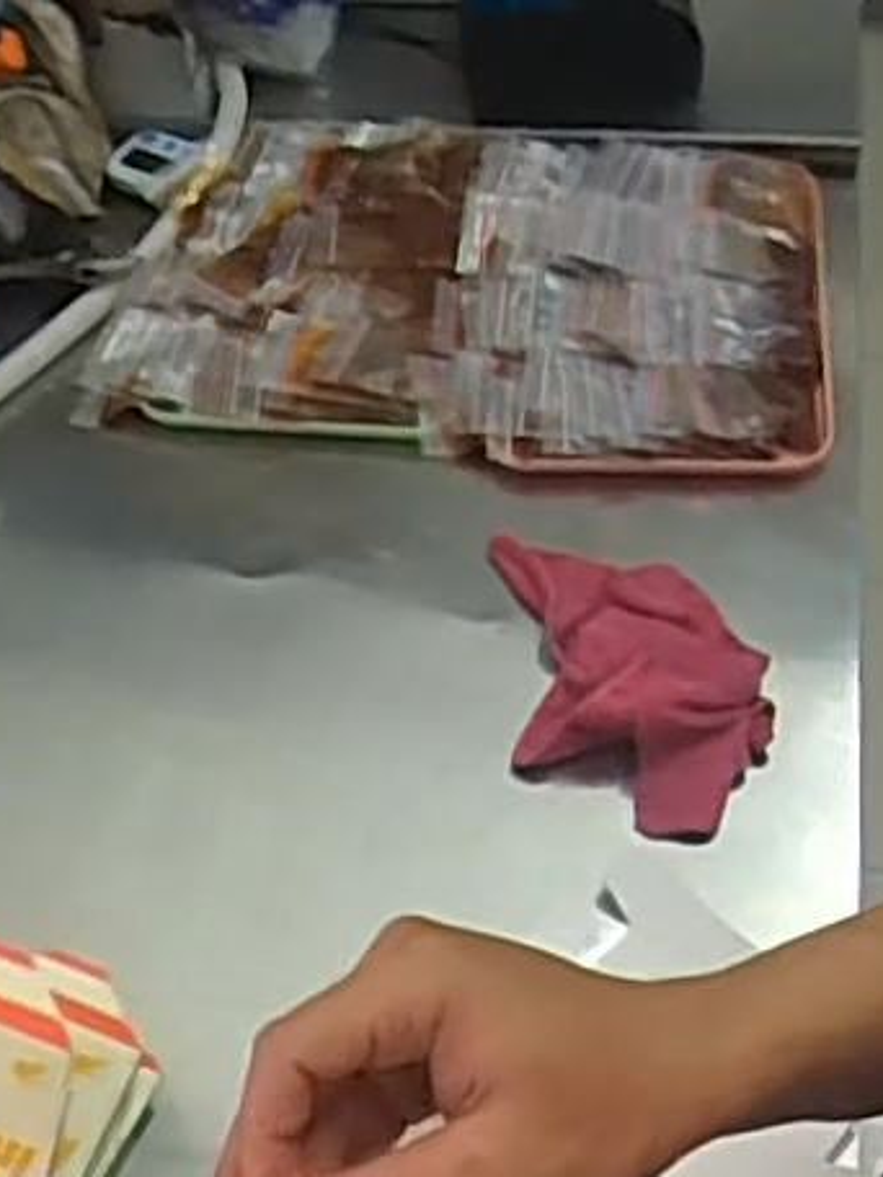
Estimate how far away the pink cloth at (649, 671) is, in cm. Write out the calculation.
Opposite edges: (653, 562), (653, 840)
Actual size ≈ 15.6 cm
Size in the image = 840 - 562 = 278 px
Focal length ≈ 1620 px
Depth = focal length · actual size / size in the image = 1620 · 15.6 / 278 = 90.9 cm
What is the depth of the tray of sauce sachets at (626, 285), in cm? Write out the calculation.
Opposite edges: (417, 363), (833, 363)
Actual size ≈ 28.2 cm
Size in the image = 833 - 417 = 416 px
Depth = focal length · actual size / size in the image = 1620 · 28.2 / 416 = 109.8 cm
